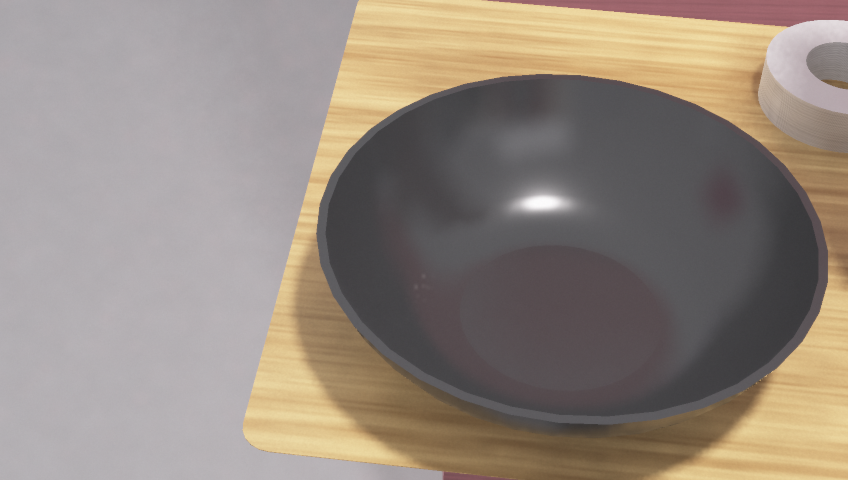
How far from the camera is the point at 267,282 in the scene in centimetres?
172.6

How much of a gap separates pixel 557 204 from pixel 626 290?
4.5 cm

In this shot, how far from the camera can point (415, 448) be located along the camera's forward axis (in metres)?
0.468

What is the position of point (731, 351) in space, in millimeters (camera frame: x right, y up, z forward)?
(100, -36, 480)

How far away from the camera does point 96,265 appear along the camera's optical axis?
174.0cm

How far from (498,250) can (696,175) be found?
76mm

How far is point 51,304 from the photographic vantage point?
1.692m

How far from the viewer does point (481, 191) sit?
1.760ft

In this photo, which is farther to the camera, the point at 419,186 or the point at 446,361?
the point at 419,186

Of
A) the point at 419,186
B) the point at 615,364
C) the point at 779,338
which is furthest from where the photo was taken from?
the point at 419,186

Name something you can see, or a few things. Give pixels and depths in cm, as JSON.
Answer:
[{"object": "bowl", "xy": [571, 253], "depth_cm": 52.9}]

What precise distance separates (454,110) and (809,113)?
145mm

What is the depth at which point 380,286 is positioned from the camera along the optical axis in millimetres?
495

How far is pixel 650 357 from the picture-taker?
19.41 inches

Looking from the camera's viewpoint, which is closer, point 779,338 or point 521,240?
point 779,338

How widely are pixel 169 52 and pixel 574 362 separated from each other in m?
1.638

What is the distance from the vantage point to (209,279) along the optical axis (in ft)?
5.667

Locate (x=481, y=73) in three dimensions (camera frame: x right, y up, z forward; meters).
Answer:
(0.024, 0.069, 0.612)
